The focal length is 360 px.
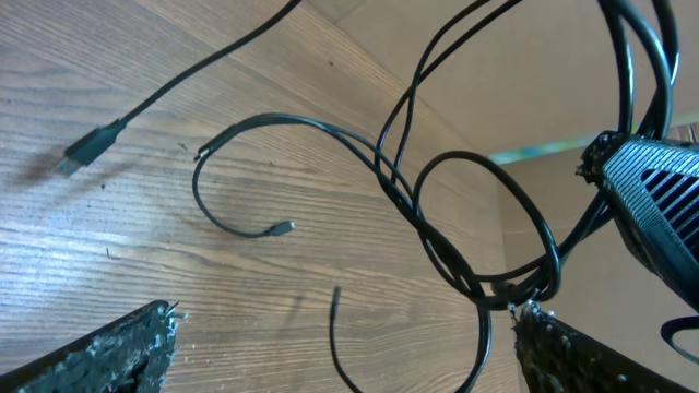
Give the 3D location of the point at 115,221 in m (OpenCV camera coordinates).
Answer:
(-0.184, 0.019, 0.275)

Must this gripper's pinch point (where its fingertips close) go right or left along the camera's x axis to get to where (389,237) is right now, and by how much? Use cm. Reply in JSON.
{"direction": "right", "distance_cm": 6.3}

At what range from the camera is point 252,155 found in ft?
1.278

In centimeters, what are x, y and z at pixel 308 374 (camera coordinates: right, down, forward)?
(-4.7, 19.9, 39.5)

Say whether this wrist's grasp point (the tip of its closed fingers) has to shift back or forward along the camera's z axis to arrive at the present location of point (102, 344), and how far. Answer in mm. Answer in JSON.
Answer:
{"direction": "back", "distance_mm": 27}

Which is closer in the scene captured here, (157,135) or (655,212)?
(655,212)

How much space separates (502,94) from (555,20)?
0.668 ft

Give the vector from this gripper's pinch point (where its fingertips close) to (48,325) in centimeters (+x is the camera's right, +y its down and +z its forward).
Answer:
(-20.1, 5.2, 14.0)

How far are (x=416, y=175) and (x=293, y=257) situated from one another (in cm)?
35.5

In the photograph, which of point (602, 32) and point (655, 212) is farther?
point (602, 32)

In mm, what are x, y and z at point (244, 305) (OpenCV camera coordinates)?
(-105, 106, 349)

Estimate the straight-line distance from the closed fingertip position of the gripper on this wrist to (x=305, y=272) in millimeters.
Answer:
333

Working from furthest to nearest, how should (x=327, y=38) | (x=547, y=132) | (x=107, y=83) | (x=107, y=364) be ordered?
(x=547, y=132) > (x=327, y=38) > (x=107, y=83) > (x=107, y=364)

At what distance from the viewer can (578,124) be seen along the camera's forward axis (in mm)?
863

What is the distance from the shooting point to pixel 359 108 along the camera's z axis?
572 millimetres

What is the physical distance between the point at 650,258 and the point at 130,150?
0.349 meters

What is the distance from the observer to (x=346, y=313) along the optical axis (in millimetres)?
461

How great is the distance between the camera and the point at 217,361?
0.319 meters

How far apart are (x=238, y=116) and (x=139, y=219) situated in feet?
0.500

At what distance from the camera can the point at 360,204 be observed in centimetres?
52.8

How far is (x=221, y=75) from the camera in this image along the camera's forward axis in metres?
0.377

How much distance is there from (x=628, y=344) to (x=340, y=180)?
80.3 centimetres

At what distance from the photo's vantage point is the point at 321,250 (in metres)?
0.447

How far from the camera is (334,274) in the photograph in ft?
1.501

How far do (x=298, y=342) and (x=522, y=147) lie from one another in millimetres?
859

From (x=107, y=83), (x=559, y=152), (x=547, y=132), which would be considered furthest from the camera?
(x=559, y=152)

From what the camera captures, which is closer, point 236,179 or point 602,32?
point 236,179
